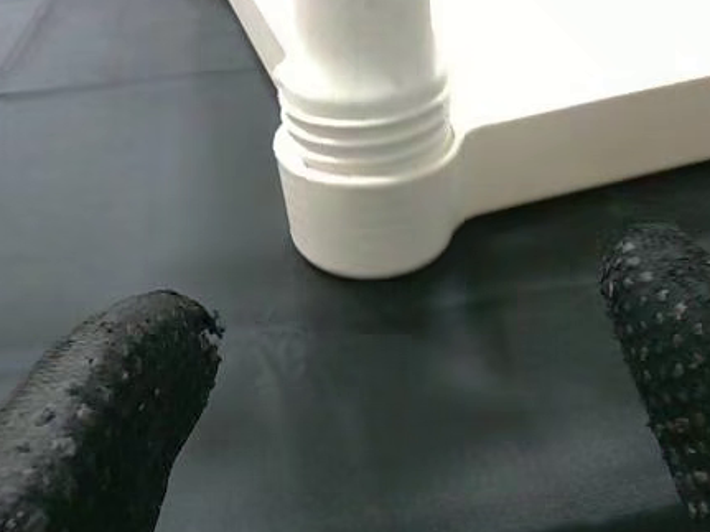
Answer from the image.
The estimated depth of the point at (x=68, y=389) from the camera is 69 millimeters.
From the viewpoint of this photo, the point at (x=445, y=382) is 160 millimeters away.
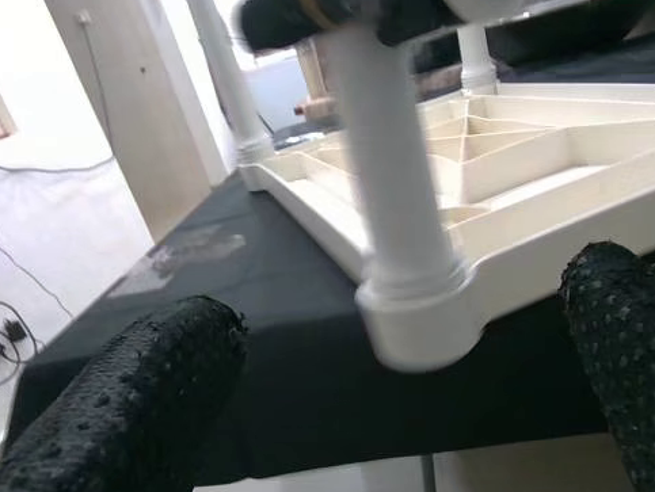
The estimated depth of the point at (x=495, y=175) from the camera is 456 millimeters.
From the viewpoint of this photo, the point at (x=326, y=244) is 428 millimeters away.
